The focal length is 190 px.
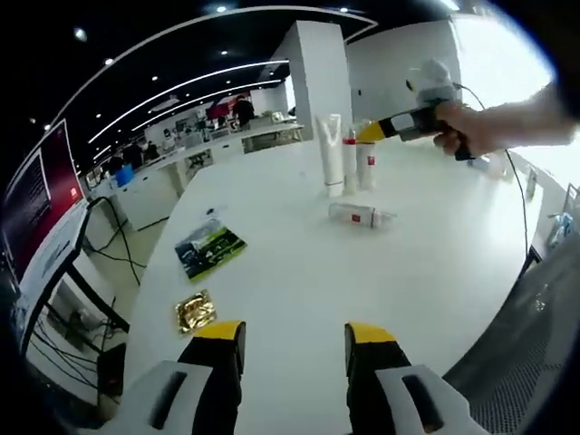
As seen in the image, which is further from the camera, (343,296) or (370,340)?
(343,296)

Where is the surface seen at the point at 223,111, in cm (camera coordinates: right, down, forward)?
(-181.2, -309.1, 370.6)

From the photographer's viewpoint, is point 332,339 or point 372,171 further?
point 372,171

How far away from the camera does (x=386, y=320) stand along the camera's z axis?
0.619 ft

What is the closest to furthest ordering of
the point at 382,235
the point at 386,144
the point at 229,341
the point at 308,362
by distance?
the point at 229,341 < the point at 308,362 < the point at 382,235 < the point at 386,144

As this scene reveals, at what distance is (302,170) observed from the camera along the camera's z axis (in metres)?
0.62

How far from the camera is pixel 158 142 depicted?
3963mm

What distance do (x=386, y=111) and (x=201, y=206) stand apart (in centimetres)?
314.0

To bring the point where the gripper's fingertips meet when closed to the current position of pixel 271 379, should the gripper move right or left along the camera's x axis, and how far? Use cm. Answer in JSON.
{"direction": "left", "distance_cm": 2.4}

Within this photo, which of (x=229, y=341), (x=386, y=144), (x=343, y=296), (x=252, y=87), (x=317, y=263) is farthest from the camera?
(x=252, y=87)

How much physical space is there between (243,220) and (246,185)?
0.728 feet

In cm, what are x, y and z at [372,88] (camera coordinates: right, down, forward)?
(126.6, -248.2, 229.6)

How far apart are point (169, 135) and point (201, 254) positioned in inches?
229.65

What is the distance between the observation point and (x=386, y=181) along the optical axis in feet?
1.57

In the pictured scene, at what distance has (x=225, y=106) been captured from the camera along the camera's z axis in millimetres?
3669

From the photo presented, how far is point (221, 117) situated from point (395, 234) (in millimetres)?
4983

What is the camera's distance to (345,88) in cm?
212.1

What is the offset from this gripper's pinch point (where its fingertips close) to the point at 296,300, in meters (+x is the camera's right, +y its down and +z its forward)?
(0.002, 0.030, 0.108)

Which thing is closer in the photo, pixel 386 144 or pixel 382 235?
pixel 382 235

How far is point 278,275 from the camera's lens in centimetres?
27.1

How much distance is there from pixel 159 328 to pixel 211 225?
26.1 cm

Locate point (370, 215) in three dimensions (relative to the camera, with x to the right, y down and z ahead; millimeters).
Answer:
(126, -37, 313)

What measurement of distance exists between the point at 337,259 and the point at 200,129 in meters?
5.55

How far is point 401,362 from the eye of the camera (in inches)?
2.43

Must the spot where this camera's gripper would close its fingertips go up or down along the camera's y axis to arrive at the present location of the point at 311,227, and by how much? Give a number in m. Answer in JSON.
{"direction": "up", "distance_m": 0.067}

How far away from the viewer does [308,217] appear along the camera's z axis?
378mm

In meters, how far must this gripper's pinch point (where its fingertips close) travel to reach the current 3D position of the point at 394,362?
0.08
